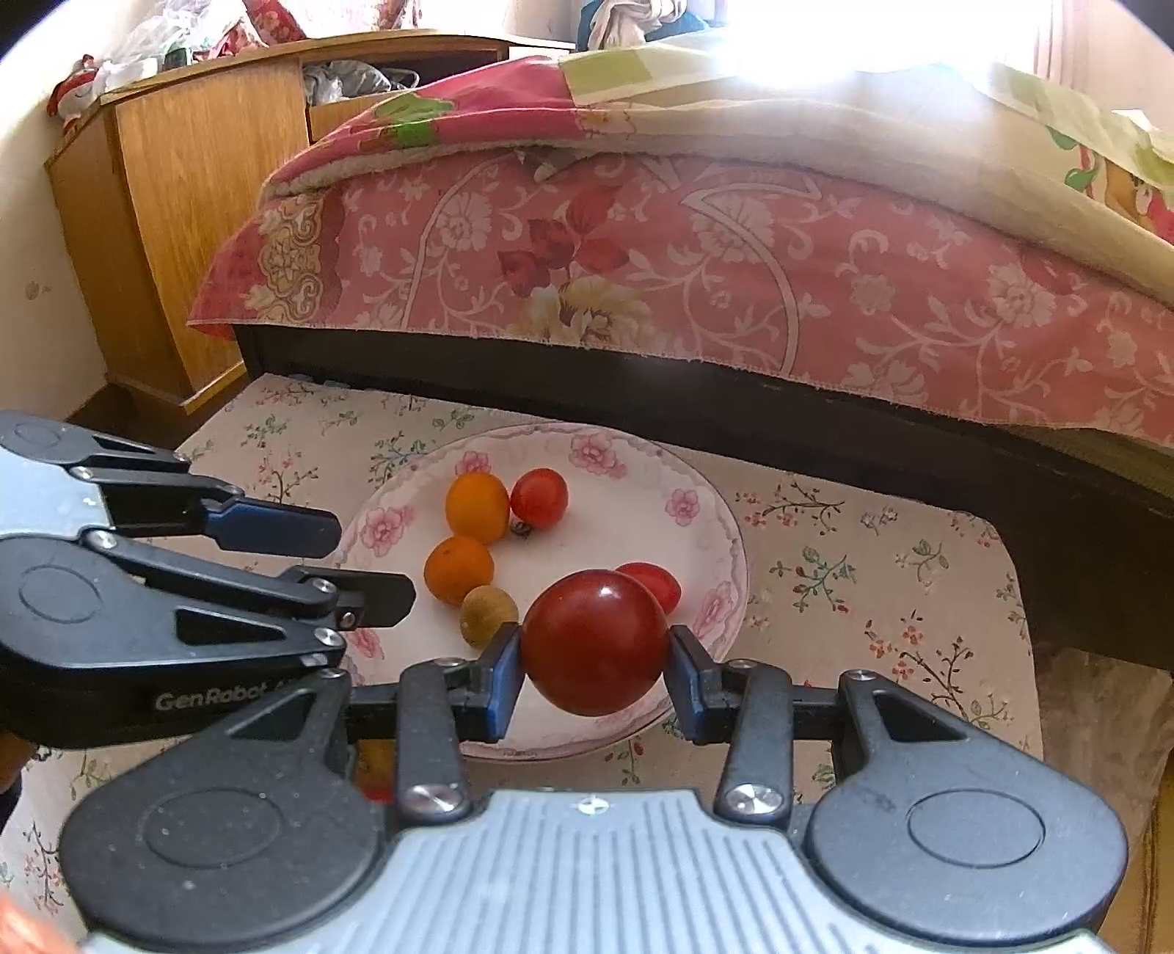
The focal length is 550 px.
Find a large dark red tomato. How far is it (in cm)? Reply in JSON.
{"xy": [593, 630], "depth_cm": 12.3}
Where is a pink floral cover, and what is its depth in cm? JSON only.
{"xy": [434, 213], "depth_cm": 30.7}
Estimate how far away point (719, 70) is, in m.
0.226
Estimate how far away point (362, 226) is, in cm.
33.3
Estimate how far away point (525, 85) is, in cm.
25.4
